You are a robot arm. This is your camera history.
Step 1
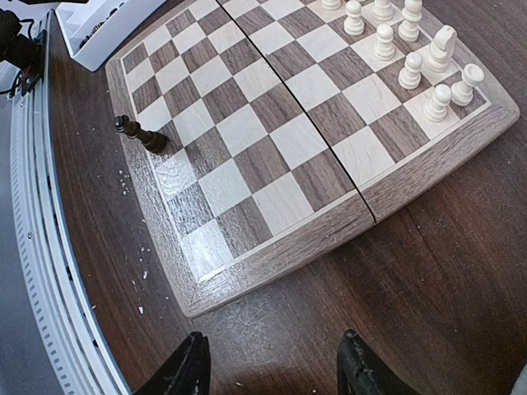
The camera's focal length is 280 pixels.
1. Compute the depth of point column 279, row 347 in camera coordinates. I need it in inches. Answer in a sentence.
The z-distance from the camera to point column 279, row 347 is 7.1 inches.
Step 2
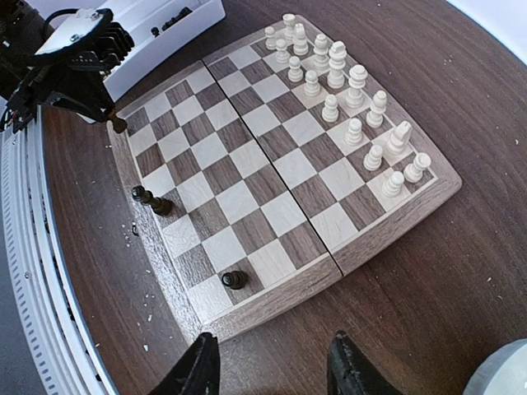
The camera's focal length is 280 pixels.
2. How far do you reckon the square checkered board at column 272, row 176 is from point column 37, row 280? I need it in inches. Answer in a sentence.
Going straight from the square checkered board at column 272, row 176 to point column 37, row 280 covers 13.4 inches.
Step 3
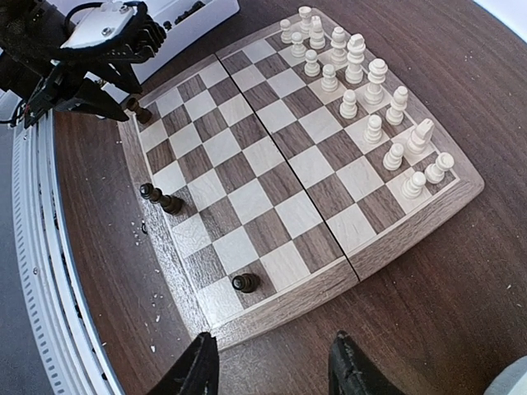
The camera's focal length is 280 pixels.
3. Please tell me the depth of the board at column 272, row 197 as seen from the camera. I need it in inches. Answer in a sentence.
The board at column 272, row 197 appears at a camera distance of 9.0 inches.
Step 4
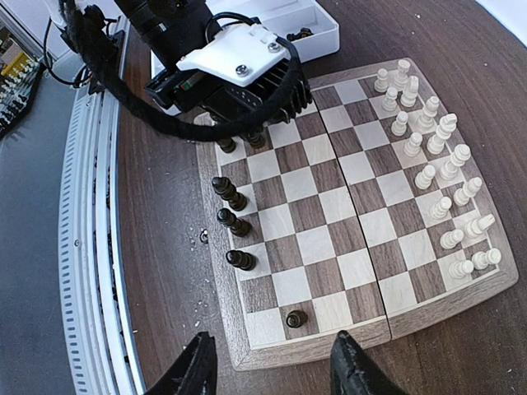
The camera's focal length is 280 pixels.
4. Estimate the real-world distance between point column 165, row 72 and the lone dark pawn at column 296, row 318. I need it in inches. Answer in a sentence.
The direct distance between point column 165, row 72 and the lone dark pawn at column 296, row 318 works out to 8.9 inches.
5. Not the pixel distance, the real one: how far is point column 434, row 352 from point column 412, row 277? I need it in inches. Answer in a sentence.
Taking depth into account, point column 434, row 352 and point column 412, row 277 are 3.4 inches apart.
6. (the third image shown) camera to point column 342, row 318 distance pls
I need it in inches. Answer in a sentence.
Point column 342, row 318 has a depth from the camera of 8.3 inches.
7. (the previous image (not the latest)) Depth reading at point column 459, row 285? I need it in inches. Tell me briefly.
Point column 459, row 285 sits 7.7 inches from the camera.
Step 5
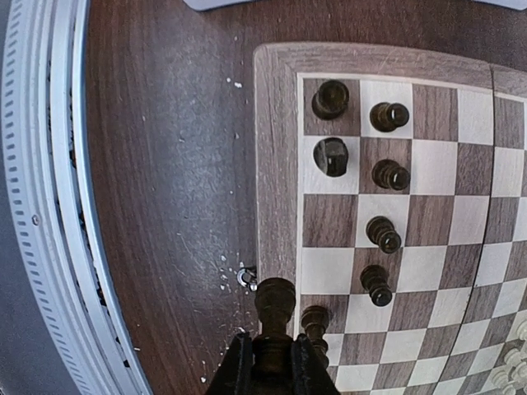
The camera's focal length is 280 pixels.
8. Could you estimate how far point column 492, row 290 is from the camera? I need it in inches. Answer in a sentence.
In this image, the depth of point column 492, row 290 is roughly 5.7 inches.
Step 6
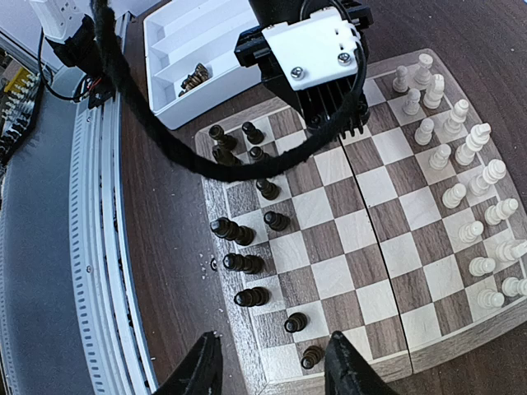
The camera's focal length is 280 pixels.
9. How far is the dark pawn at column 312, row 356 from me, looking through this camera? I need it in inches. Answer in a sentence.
From the lens, the dark pawn at column 312, row 356 is about 7.4 inches away.
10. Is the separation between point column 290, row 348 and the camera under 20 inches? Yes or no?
yes
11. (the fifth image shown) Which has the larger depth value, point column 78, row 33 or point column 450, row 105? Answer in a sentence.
Between point column 450, row 105 and point column 78, row 33, the one that lies farther from the camera is point column 78, row 33.
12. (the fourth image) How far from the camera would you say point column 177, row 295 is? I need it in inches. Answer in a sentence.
In camera coordinates, point column 177, row 295 has a depth of 11.0 inches.
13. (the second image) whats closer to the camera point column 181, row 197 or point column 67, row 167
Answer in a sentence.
Comparing how far point column 181, row 197 and point column 67, row 167 are from the camera, the nearer is point column 181, row 197.
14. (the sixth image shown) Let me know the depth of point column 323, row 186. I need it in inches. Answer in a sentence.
The distance from the camera to point column 323, row 186 is 9.4 inches.
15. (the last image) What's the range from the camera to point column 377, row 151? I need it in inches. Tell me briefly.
Point column 377, row 151 is at a depth of 9.2 inches.
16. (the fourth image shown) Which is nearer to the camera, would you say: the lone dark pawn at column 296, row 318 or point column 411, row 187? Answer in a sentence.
Comparing how far the lone dark pawn at column 296, row 318 and point column 411, row 187 are from the camera, the nearer is the lone dark pawn at column 296, row 318.
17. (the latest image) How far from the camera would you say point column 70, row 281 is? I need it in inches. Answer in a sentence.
In camera coordinates, point column 70, row 281 has a depth of 13.3 inches.
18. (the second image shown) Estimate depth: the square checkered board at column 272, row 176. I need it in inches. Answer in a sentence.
From the lens, the square checkered board at column 272, row 176 is about 9.6 inches away.
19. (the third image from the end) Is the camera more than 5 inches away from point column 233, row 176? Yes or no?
yes
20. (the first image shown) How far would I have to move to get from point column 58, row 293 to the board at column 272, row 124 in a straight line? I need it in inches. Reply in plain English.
Straight-line distance, point column 58, row 293 to the board at column 272, row 124: 11.9 inches.
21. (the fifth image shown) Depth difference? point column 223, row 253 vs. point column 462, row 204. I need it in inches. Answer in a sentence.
Relative to the camera, point column 223, row 253 is deeper than point column 462, row 204 by 2.0 inches.
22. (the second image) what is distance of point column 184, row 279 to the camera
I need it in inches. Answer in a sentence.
The z-distance from the camera to point column 184, row 279 is 8.9 inches.
